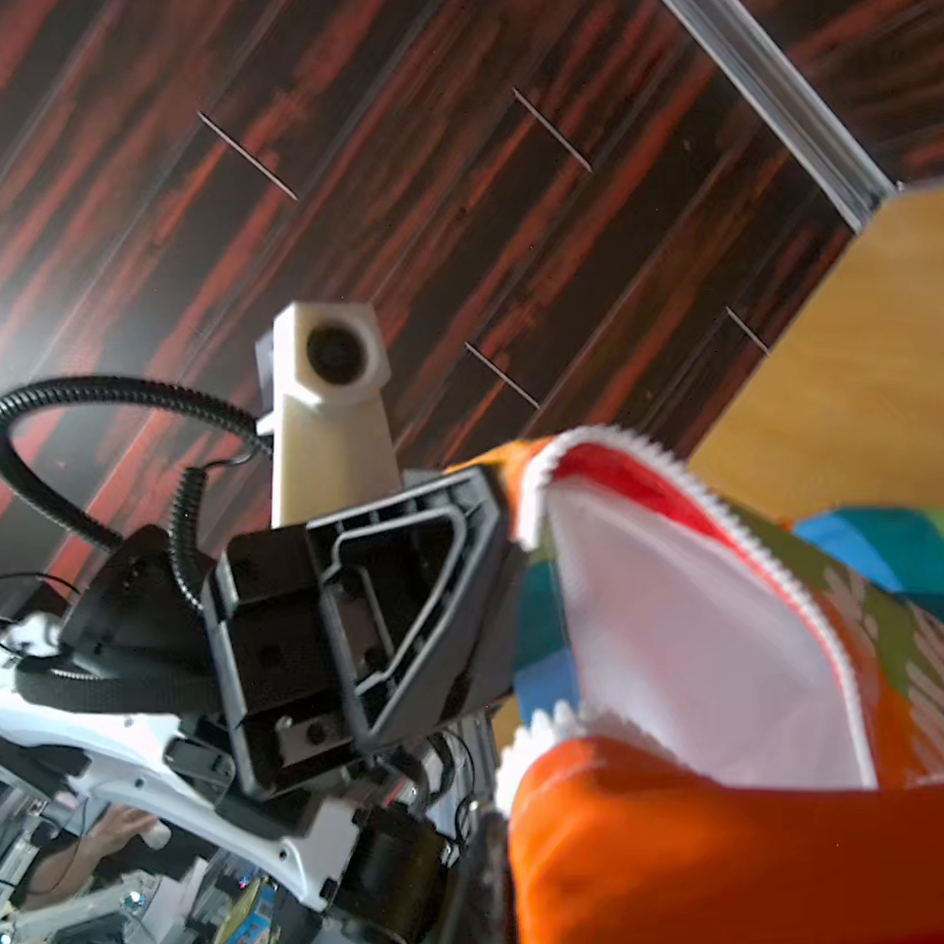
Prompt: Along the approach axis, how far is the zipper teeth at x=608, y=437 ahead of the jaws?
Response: 2.8 in

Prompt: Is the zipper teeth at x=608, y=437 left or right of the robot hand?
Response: right

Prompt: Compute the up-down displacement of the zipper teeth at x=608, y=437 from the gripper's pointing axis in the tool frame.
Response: up by 1.1 in

